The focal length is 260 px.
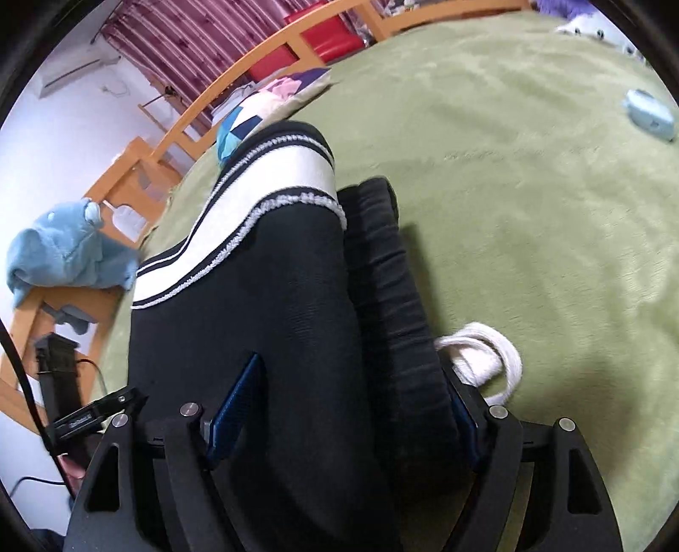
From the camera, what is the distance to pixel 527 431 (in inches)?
2.25

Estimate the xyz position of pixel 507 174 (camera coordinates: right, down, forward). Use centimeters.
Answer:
(11.1, -7.0, 14.0)

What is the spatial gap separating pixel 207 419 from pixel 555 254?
166 mm

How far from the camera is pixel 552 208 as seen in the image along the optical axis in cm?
11.0

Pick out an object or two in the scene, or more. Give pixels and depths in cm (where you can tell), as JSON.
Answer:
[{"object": "white drawstring", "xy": [488, 361], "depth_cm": 9.3}, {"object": "ribbed black waistband", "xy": [390, 297]}]

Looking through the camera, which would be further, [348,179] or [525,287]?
[348,179]

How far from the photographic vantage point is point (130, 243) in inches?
32.35

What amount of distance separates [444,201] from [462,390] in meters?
0.119

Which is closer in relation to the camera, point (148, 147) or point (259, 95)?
point (259, 95)

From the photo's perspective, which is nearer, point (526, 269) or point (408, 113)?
point (526, 269)

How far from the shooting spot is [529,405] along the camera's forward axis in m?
0.075

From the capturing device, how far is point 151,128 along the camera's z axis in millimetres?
1513

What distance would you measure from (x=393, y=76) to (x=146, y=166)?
114.4cm

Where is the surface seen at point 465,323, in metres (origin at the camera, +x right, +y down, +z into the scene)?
(0.059, 0.022, 0.111)

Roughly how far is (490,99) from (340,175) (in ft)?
0.613

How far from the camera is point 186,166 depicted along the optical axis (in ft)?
3.572

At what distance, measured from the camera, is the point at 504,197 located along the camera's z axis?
0.435 ft

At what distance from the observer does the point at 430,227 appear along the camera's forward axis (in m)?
0.152
